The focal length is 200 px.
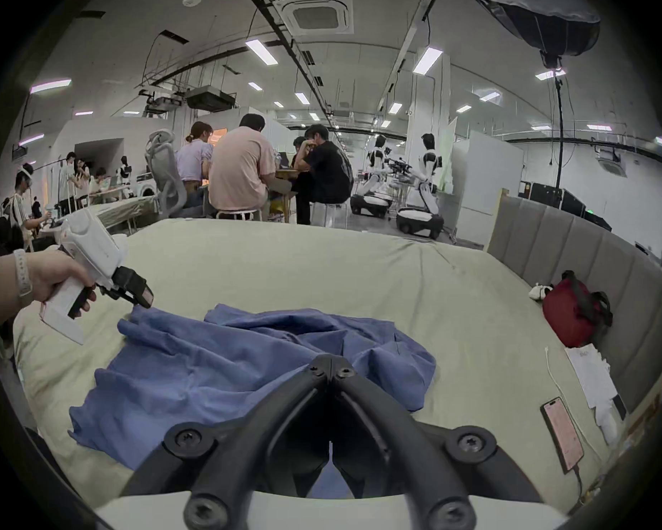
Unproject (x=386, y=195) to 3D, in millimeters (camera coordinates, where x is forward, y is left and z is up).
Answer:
(3956, -1137, 1433)

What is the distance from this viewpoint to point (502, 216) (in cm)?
79.4

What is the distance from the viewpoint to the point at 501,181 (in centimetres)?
217.8

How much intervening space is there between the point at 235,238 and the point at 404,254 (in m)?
0.670

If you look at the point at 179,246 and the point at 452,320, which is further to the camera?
the point at 179,246

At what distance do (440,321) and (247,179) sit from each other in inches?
53.29

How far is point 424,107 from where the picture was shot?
4.149 metres

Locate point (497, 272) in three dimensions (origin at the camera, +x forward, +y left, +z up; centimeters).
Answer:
(67.7, -70.8, -3.1)

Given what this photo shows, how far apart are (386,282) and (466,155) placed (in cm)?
299.5

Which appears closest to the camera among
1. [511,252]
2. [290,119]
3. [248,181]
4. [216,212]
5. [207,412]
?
[207,412]

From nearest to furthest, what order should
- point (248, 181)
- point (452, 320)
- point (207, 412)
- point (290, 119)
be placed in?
point (207, 412) → point (452, 320) → point (248, 181) → point (290, 119)

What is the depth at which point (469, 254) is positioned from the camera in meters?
0.847

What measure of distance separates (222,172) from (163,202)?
67.8 centimetres

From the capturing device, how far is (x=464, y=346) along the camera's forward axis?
1.081 feet

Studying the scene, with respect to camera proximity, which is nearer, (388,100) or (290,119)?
(388,100)

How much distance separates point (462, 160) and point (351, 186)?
2.122 m

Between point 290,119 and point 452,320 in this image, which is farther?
point 290,119

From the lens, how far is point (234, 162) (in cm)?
114.5

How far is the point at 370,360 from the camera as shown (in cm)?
23.4

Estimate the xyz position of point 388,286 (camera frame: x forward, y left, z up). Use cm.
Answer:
(52.6, -15.3, -5.7)

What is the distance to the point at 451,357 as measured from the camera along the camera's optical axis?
12.05 inches

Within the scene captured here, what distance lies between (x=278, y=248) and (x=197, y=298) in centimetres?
34.9

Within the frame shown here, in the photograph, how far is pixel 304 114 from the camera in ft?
21.311
